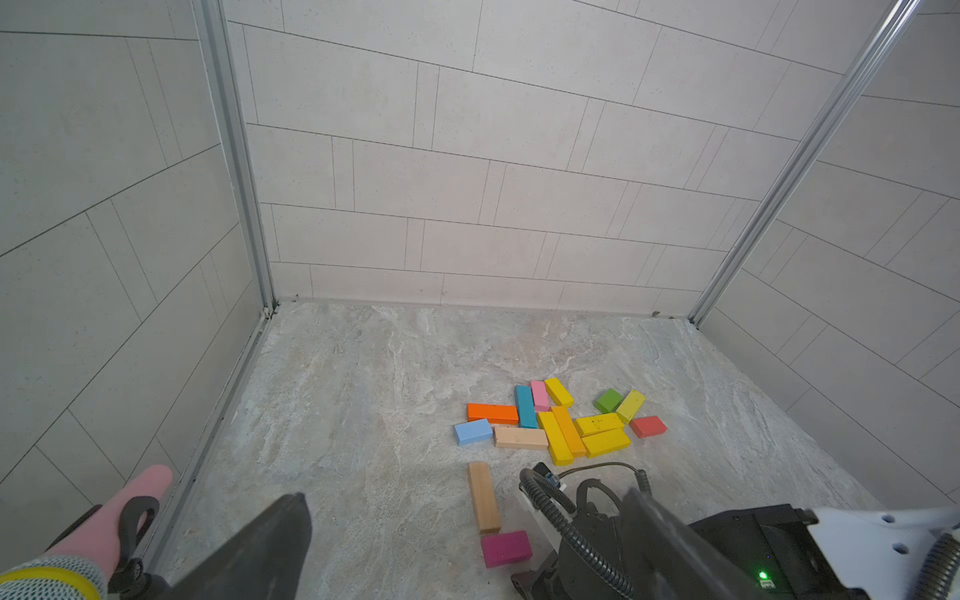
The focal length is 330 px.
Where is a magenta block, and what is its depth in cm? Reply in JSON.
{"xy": [504, 546], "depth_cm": 41.5}
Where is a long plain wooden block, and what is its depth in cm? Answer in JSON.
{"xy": [511, 436], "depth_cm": 54.1}
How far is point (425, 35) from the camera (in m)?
0.538
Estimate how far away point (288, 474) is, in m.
0.441
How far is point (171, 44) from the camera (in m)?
0.424
